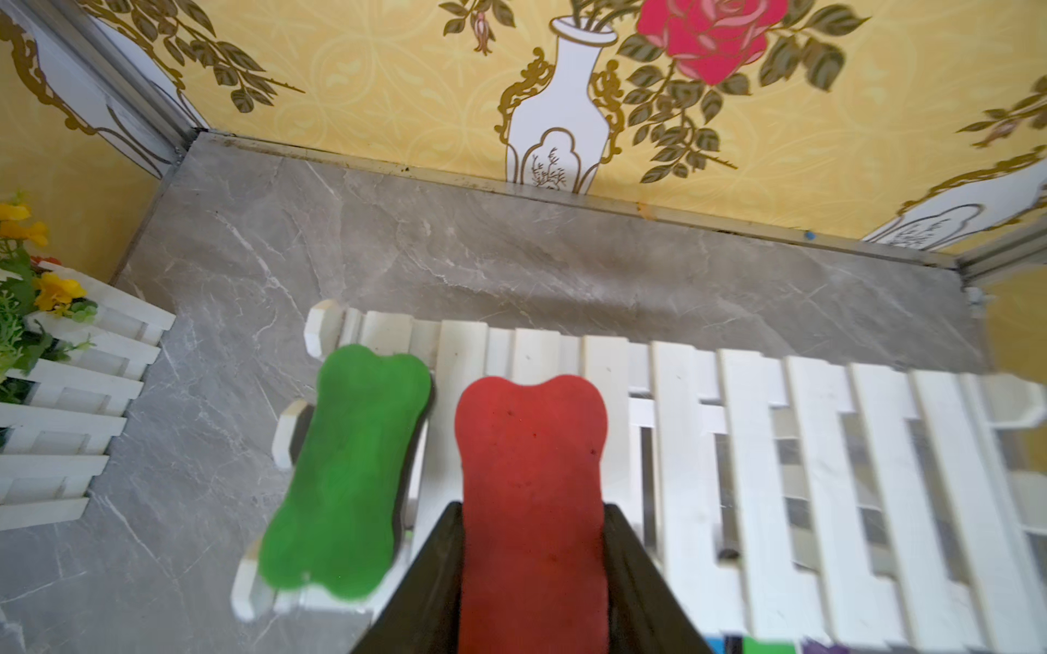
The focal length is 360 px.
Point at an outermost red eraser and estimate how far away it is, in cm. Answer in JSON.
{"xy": [532, 432], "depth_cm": 8.8}
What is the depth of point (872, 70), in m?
0.352
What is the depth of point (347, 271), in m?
0.463
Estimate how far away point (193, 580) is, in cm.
35.0
